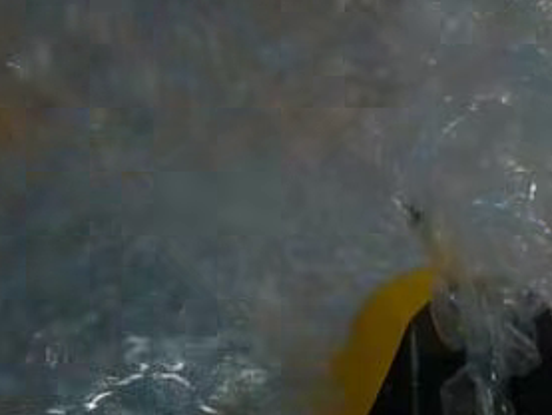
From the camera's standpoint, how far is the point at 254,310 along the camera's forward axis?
0.392 feet

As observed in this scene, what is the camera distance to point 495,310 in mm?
89

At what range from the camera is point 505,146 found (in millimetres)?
119

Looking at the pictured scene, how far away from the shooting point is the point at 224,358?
0.119 metres

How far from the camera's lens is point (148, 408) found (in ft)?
0.386

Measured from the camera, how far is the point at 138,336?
0.398ft

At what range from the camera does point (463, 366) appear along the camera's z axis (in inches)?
3.22

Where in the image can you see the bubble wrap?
(268, 162)

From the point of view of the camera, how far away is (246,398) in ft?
0.380
